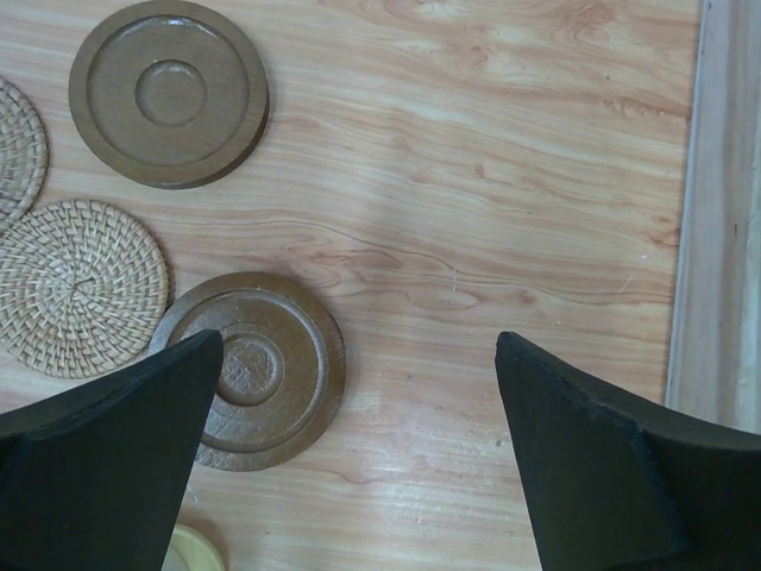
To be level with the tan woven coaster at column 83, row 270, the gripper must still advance 91 mm.
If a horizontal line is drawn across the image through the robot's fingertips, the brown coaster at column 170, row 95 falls above it.
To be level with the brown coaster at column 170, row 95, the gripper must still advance 172 mm.
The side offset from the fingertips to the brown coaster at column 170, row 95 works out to 113 mm to the left.
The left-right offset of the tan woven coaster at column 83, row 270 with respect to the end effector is 160 mm to the left.
